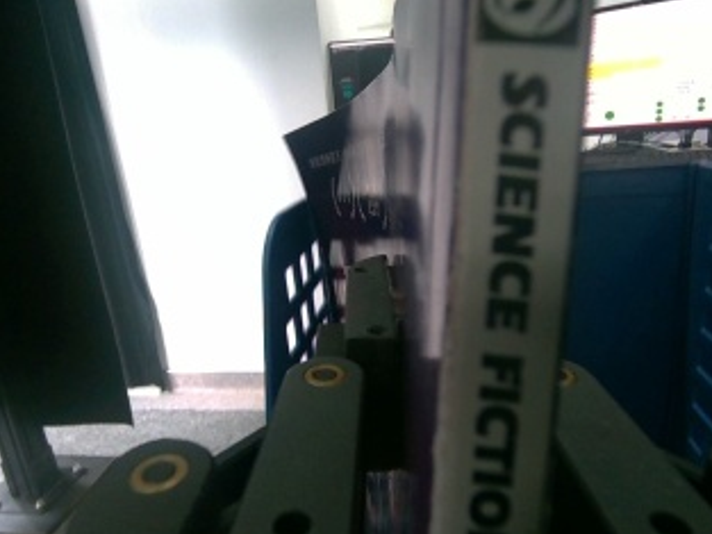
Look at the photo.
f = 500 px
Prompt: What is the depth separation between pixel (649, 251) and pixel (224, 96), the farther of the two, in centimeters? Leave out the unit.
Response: 140

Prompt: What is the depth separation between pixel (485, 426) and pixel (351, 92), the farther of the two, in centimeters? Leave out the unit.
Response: 154

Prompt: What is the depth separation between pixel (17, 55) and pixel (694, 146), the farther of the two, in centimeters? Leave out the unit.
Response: 27

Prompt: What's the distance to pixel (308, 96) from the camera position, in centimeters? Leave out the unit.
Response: 159

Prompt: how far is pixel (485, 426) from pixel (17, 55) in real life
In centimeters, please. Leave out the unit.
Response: 147

